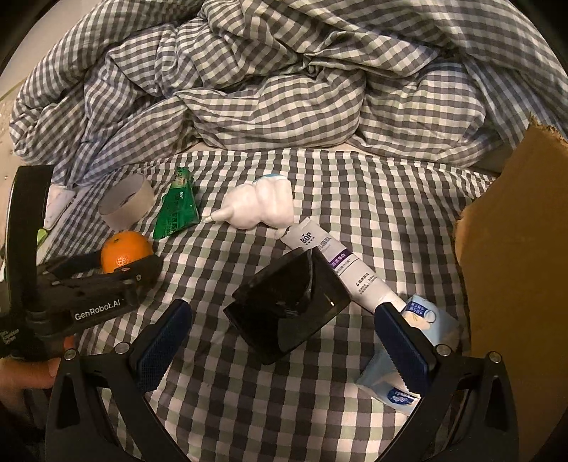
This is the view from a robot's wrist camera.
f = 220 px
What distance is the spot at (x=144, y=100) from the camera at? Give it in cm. 28.5 cm, roughly.
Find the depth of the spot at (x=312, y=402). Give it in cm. That's 10.7 cm.
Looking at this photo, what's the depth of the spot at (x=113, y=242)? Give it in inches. 6.0 in from the camera.
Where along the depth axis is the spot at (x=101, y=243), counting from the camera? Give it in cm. Somewhere near 20.9 cm.
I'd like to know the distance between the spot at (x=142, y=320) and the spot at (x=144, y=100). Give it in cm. ~37.9 cm
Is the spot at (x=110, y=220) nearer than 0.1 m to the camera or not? no
